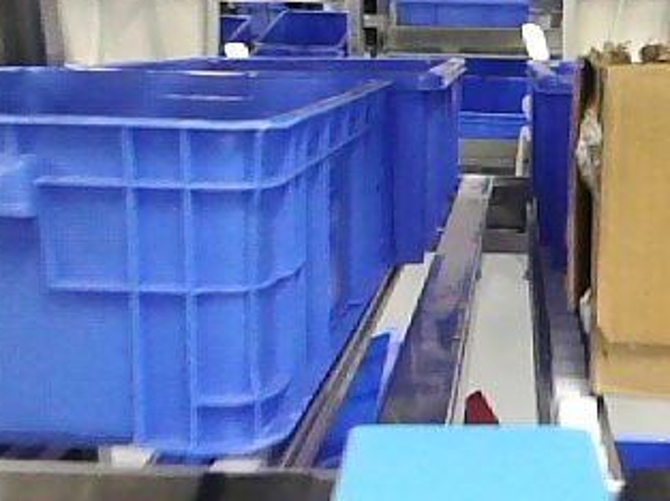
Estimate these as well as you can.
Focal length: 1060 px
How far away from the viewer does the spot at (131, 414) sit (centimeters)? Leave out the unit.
50.8

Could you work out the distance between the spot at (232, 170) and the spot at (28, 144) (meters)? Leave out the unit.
0.087

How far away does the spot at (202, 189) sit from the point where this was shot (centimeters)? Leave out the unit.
47.3

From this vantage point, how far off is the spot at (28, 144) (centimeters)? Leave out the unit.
48.4

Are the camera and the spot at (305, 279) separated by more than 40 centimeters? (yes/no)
Yes

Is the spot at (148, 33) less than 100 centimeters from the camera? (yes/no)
No

